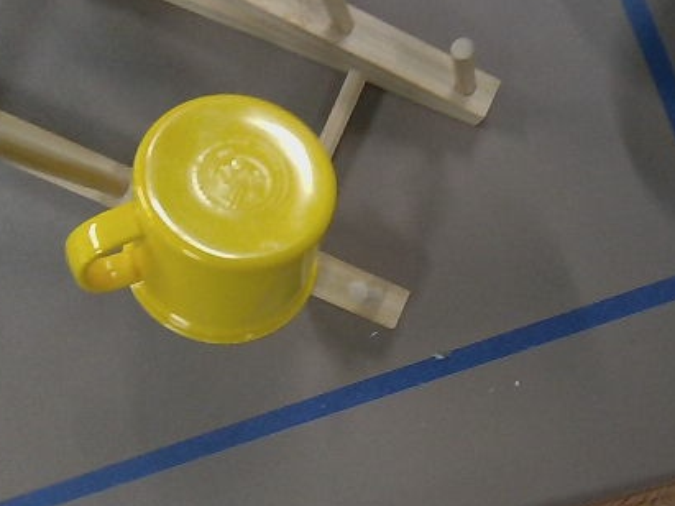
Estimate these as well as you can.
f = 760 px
**Q: distance between point x=227, y=475 and point x=340, y=365?
(a) 30.8 cm
(b) 15.0 cm
(c) 7.3 cm**
(c)

**How far is point x=588, y=275 away from point x=376, y=206?
(a) 10.0 cm
(b) 4.6 cm**
(a)

**Report the depth difference of point x=376, y=206 with respect to point x=237, y=316.
(a) 7.2 cm
(b) 3.4 cm**
(a)

